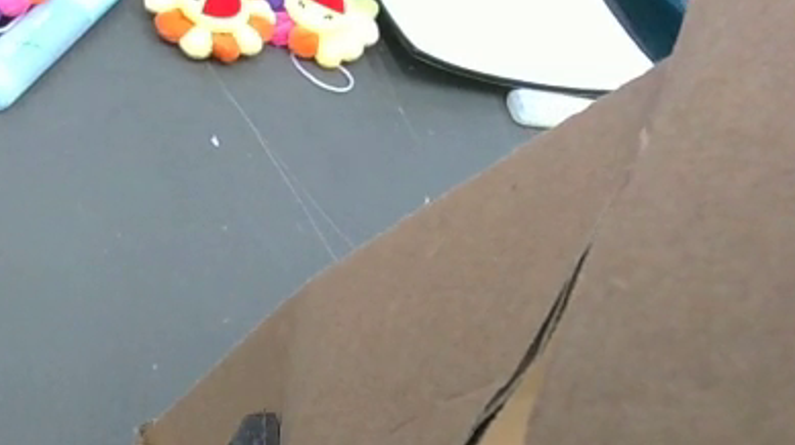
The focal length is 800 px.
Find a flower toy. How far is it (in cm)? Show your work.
Position in the image: (213, 13)
Edges: (143, 2), (273, 17)
Apparent size = √((273 − 143)² + (17 − 2)²) = 131 px
True size ≈ 6.8 cm
Distance = focal length × true size / apparent size = 800 × 6.8 / 131 = 41.5 cm
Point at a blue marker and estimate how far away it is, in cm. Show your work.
Position in the image: (9, 66)
Edges: (31, 12), (68, 50)
Apparent size = √((68 − 31)² + (50 − 12)²) = 53 px
True size ≈ 2.3 cm
Distance = focal length × true size / apparent size = 800 × 2.3 / 53 = 34.7 cm
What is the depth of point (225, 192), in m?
0.362
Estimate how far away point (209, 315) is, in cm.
32.3
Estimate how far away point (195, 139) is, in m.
0.373
